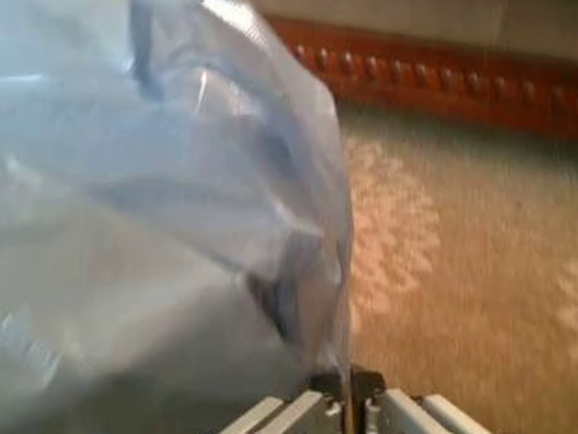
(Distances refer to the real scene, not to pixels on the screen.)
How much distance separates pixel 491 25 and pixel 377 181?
0.241 meters

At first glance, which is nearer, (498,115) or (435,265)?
(435,265)

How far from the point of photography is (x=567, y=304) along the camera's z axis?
54.0 centimetres

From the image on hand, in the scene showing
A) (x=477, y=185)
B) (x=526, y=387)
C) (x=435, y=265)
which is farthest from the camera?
(x=477, y=185)

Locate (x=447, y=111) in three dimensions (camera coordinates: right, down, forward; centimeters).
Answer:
(25.2, -12.6, 71.1)

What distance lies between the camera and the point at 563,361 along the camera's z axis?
0.479 meters

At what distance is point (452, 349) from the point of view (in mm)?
495

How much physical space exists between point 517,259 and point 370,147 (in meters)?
0.301

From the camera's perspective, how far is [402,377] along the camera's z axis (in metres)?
0.471

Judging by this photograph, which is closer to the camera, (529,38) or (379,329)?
(379,329)

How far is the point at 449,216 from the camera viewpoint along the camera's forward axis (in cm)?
67.1

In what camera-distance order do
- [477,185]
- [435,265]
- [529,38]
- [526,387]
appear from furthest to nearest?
[477,185]
[529,38]
[435,265]
[526,387]

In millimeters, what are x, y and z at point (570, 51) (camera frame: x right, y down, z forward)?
(403, -178, 630)

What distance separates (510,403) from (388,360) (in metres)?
0.126

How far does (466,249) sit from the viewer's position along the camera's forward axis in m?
0.615

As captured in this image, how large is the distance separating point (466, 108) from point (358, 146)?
197 mm

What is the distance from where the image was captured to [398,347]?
0.499 metres

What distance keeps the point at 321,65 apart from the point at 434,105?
190 millimetres

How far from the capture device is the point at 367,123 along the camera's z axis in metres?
0.874

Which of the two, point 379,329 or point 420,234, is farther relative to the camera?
point 420,234

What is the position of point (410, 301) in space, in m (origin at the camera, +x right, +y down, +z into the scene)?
(0.150, 0.077, 0.547)

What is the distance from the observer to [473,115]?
0.700 metres

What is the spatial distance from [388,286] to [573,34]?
381mm
